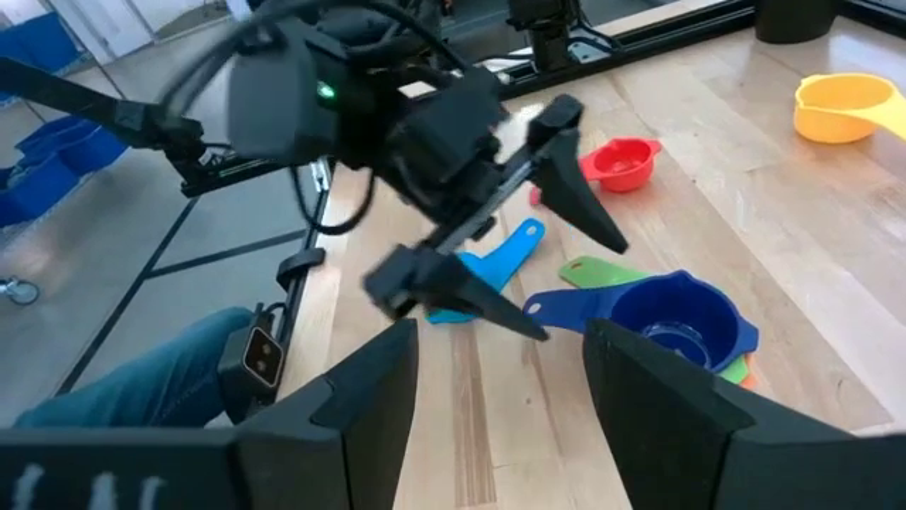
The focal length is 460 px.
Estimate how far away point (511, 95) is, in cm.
67.2
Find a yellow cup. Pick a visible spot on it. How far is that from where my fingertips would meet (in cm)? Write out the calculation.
Where the fingertips would meet: pixel (499, 337), depth ≈ 10.9 cm
Yellow cup: pixel (847, 104), depth ≈ 41.3 cm
Forward = object depth − fingertip depth = 41.3 − 10.9 = 30.4 cm
Right of the fingertips ≈ 34.4 cm
Down from the fingertips ≈ -15.8 cm
Distance = √(forward² + right² + down²) = √(30.4² + 34.4² + (-15.8)²) = 48.6 cm
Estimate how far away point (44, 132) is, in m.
2.992
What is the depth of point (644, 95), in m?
0.573
